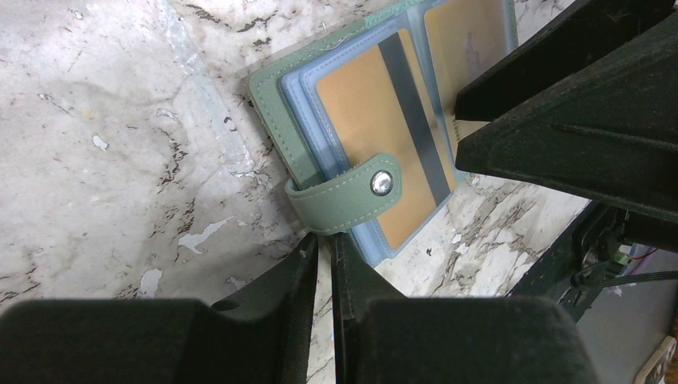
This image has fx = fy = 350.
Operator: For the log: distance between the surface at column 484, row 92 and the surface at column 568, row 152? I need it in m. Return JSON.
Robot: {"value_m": 0.060}
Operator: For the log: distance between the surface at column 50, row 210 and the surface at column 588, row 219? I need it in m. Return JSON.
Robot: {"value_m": 0.389}
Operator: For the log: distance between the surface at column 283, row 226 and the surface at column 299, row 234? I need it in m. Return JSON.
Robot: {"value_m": 0.009}
